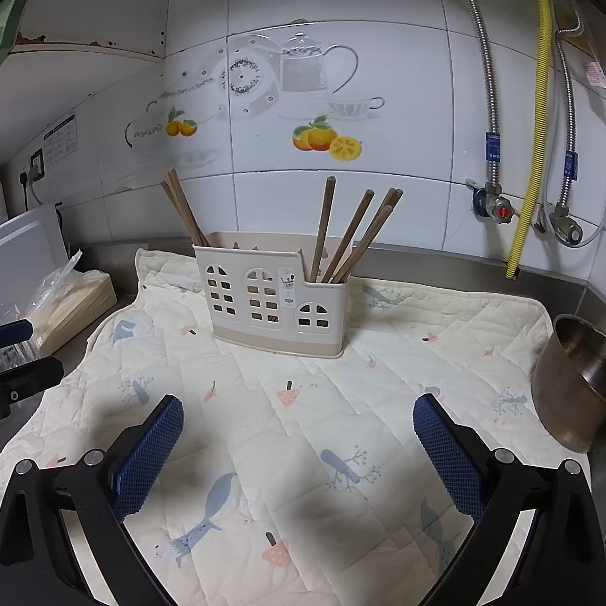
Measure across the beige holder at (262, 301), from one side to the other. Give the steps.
Physical size ≈ 15.5 cm
Edge pixels: (265, 350), (272, 233)
Size in the image = √((272 − 265)² + (350 − 233)²) = 117 px
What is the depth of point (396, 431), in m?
0.27
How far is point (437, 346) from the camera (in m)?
0.38
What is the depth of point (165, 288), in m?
0.49
